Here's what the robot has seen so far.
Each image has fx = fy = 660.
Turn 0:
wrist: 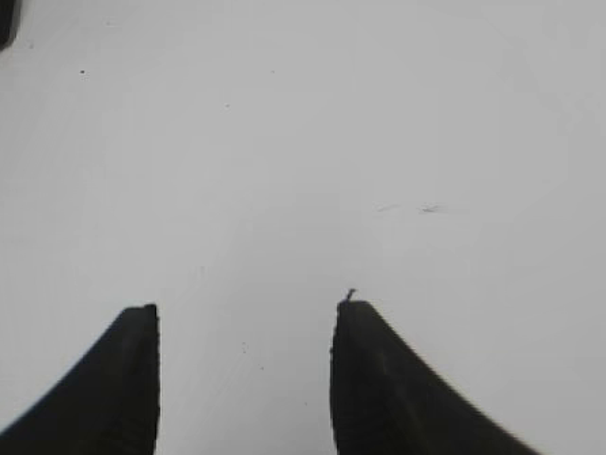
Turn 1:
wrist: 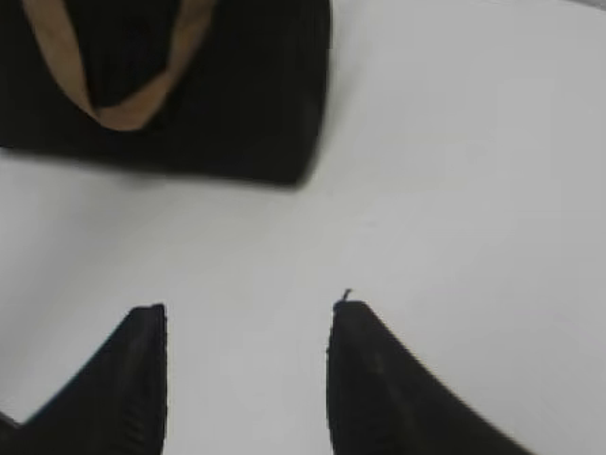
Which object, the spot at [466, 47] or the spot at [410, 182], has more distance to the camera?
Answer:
The spot at [466, 47].
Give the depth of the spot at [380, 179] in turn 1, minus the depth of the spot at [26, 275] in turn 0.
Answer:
11.4 centimeters.
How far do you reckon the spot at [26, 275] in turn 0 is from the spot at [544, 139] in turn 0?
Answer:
Around 29.8 centimeters.
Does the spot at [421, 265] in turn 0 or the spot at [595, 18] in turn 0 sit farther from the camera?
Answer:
The spot at [595, 18] in turn 0.
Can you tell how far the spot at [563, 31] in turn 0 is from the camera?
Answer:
Around 45.2 centimeters.
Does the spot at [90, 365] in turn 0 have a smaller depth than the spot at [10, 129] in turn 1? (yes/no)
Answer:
Yes.
